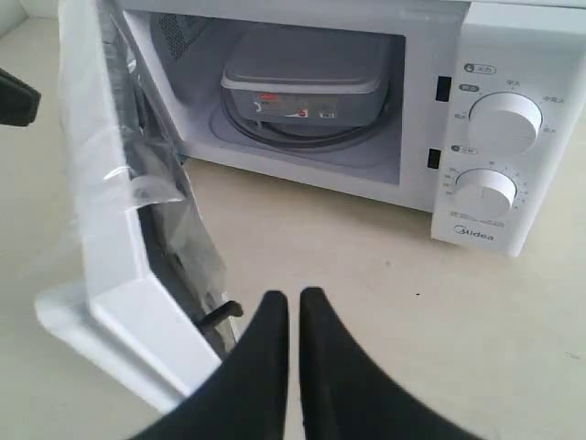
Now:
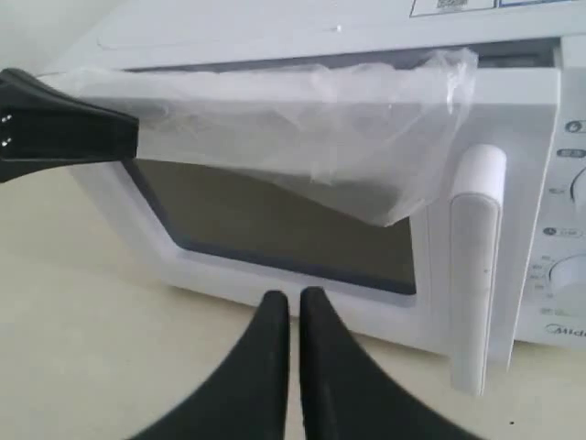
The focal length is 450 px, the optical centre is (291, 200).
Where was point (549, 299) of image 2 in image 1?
[456, 204]
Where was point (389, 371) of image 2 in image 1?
[336, 255]
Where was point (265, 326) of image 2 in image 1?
on the gripper
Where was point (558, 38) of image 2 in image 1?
[473, 1]
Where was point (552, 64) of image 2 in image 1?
[462, 19]
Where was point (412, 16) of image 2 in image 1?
out of view
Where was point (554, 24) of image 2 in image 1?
out of view
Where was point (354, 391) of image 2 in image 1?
on the gripper
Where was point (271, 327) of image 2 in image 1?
on the gripper
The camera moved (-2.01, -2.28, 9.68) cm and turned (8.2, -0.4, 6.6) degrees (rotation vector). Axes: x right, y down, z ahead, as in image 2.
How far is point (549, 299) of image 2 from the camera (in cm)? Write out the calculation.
Match in image 1: (456, 204)
Lens distortion: small
Without the rotation = (456, 204) rotated by (-8.2, 0.4, -6.6) degrees = (464, 249)
Shift in x = 464 - 549 = -85 px
Pixels from centre = 464 - 291 = 173 px
Depth = (focal length × move right - pixels from centre × move ahead) / shift = (450 × (-2.01) - 173 × 9.68) / (-85) = (-904.5 - 1674.64) / (-85) = -2579.14 / (-85) = 30.3 cm
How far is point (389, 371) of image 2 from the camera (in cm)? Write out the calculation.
Match in image 1: (336, 255)
Lens distortion: small
Without the rotation = (336, 255) rotated by (-8.2, 0.4, -6.6) degrees = (350, 316)
Shift in y = 316 - 371 = -55 px
Pixels from centre = 316 - 200 = 116 px
Depth = (focal length × move down - pixels from centre × move ahead) / shift = (450 × (-2.28) - 116 × 9.68) / (-55) = (-1026 - 1122.88) / (-55) = -2148.88 / (-55) = 39.1 cm
